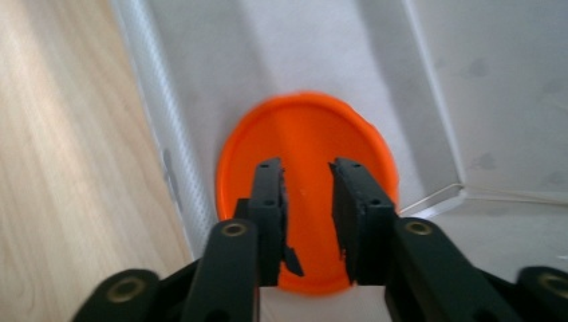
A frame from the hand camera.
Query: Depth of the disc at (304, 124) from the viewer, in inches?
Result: 10.2 inches
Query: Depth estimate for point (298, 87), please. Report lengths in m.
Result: 0.285 meters
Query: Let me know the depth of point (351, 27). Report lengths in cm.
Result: 30.2 centimeters
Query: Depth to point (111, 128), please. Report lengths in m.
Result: 0.243 meters
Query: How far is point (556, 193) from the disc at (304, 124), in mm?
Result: 214 millimeters
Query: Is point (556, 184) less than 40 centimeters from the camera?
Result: yes
